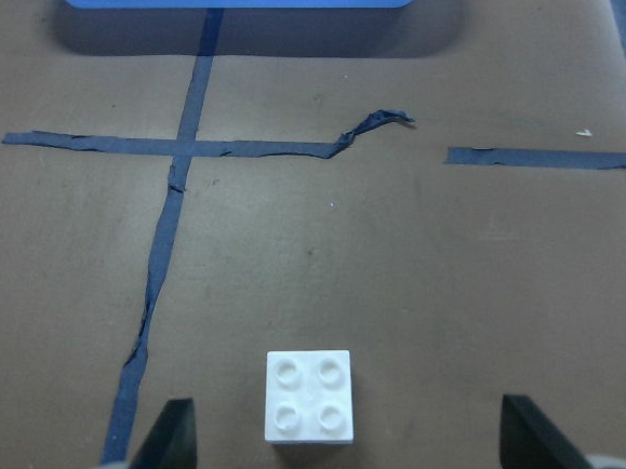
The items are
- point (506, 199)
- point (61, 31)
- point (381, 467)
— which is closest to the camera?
point (381, 467)

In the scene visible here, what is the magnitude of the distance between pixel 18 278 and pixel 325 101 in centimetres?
17.6

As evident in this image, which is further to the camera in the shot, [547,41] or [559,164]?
[547,41]

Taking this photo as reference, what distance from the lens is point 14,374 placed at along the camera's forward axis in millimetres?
215

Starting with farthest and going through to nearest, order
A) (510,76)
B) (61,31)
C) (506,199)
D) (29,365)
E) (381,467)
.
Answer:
1. (61,31)
2. (510,76)
3. (506,199)
4. (29,365)
5. (381,467)

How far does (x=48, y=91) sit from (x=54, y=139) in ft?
0.120

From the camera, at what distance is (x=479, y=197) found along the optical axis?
0.242 meters

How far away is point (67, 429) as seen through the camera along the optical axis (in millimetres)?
204

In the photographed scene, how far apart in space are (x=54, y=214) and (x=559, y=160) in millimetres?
252

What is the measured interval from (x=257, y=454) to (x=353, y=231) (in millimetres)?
104

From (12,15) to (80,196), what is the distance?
153 millimetres

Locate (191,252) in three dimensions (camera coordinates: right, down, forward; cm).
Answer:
(-5.7, 0.8, 23.7)

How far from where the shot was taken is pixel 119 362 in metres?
0.215

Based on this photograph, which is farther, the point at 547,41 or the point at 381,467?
the point at 547,41

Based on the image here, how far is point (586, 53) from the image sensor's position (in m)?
0.277

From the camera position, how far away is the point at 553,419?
19.7cm

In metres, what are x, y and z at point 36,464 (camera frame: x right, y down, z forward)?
(-0.110, 0.092, 0.199)

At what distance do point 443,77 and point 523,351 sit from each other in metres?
0.150

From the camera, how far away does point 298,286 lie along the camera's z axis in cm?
22.6

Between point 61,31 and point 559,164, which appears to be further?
point 61,31

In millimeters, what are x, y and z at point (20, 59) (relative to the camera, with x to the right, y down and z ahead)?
(-175, -104, 296)

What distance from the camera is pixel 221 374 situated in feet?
0.693

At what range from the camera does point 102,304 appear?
0.746ft
